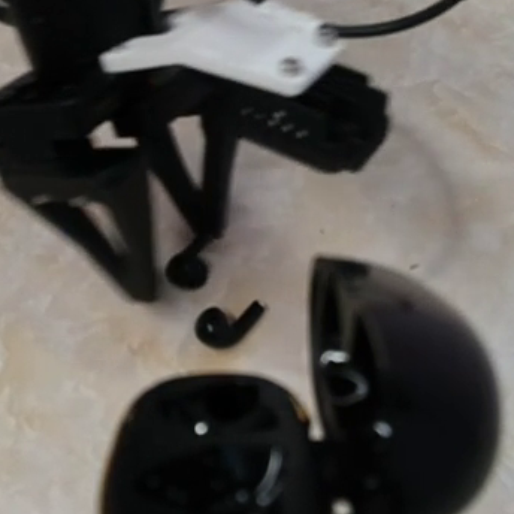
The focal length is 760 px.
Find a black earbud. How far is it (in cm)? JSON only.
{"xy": [217, 329], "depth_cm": 30.9}
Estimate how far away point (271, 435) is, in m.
0.090
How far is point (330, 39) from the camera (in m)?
0.247
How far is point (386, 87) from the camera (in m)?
0.414
